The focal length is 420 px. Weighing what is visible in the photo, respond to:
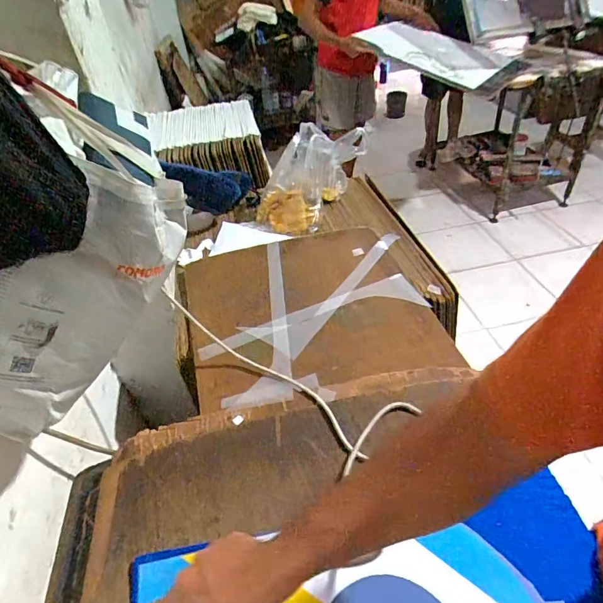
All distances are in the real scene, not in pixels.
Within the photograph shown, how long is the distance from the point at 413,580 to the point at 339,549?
197mm

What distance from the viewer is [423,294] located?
84.0 cm

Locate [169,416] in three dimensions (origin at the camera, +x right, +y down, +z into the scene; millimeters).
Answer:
(-316, 276, 998)

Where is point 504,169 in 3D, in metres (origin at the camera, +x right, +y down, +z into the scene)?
(1.146, -0.748, 2.348)

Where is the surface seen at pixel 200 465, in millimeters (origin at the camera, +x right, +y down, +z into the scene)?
(-147, 239, 606)

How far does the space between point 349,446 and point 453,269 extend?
1.73 meters

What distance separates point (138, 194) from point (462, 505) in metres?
0.37

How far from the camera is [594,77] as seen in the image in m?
2.07

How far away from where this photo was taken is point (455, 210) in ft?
8.43

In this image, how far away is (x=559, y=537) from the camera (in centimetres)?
48.8

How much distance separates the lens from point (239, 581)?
353mm

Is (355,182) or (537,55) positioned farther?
(537,55)

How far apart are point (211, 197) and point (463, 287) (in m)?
1.36

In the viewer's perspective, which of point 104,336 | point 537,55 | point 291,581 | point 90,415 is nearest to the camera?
point 291,581

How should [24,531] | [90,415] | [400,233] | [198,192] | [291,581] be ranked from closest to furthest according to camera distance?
1. [291,581]
2. [24,531]
3. [90,415]
4. [400,233]
5. [198,192]

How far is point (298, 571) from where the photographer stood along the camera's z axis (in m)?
0.35

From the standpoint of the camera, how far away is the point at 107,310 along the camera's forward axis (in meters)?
0.41

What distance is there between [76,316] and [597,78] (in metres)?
2.67

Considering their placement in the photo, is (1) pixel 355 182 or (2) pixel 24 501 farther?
(1) pixel 355 182

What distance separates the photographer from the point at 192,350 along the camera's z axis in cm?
77.1

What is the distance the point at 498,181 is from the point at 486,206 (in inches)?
6.17

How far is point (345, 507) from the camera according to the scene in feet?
1.14

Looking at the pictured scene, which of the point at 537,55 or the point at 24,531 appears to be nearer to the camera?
the point at 24,531
